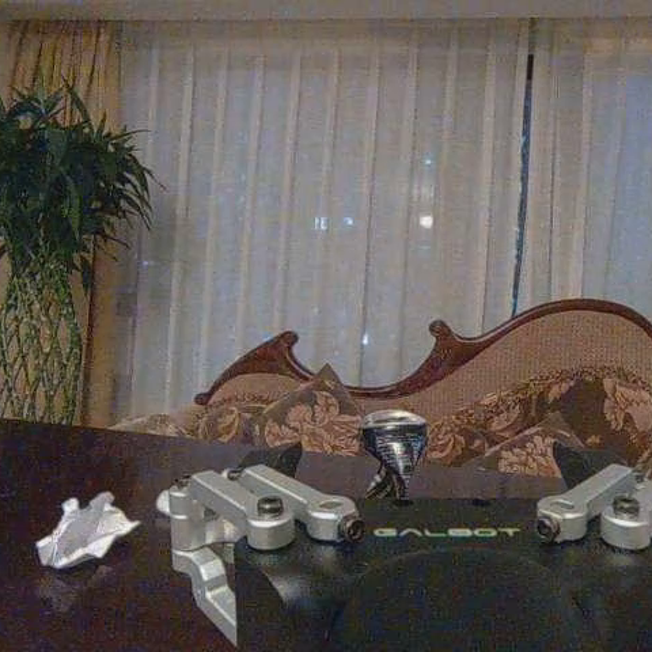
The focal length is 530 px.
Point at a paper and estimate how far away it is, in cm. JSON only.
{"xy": [87, 530], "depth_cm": 37.7}
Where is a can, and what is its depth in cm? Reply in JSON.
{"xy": [393, 444], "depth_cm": 39.5}
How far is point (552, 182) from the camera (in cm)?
249.8
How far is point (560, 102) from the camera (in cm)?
249.2
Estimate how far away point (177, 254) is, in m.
2.715
